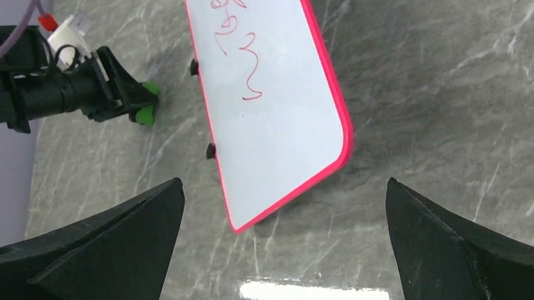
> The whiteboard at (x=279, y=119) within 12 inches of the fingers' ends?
Yes.
